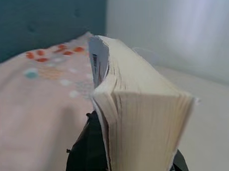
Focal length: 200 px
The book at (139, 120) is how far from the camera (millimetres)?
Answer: 61 mm.
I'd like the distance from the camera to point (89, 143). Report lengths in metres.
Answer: 0.071 m.
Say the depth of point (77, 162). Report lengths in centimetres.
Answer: 6.8 cm.
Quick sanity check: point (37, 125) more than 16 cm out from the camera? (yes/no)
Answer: Yes.
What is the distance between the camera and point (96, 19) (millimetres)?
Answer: 837 mm.
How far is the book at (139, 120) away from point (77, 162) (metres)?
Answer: 0.027 m.
